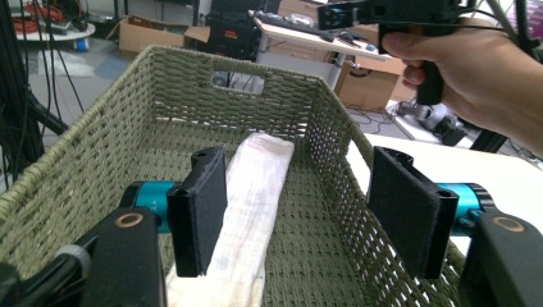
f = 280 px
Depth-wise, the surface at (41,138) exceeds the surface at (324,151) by 76.1 centimetres.
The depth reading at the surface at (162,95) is 41.7 centimetres.
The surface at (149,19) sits 254.2 centimetres from the camera.
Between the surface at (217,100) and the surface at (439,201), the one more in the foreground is the surface at (439,201).
